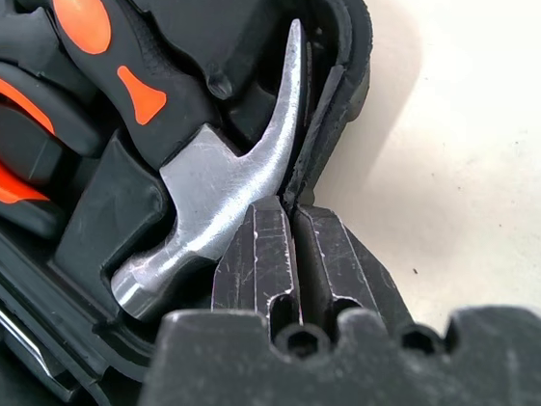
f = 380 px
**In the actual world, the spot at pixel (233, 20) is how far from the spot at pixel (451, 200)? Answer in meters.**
It's about 0.081 meters.

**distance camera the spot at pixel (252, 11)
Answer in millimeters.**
Depth: 101 millimeters.

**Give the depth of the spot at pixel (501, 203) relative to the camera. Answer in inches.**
4.4 inches.

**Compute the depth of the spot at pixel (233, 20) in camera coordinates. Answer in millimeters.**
99 millimeters.

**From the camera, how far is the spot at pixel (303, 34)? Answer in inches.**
The spot at pixel (303, 34) sits about 3.5 inches away.

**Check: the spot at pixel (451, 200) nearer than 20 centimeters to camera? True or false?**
true

